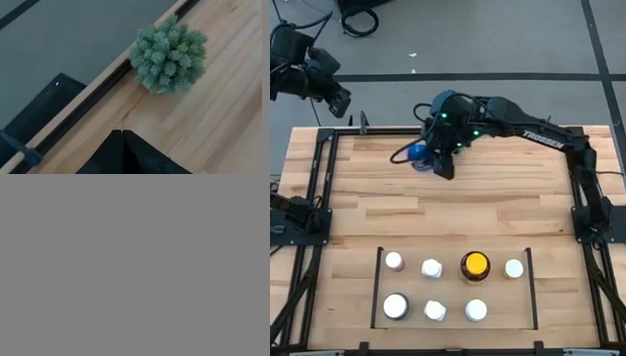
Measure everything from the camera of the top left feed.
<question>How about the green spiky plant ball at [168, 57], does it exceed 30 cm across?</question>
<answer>No.</answer>
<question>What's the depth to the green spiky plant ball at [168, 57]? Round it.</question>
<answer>42 cm.</answer>
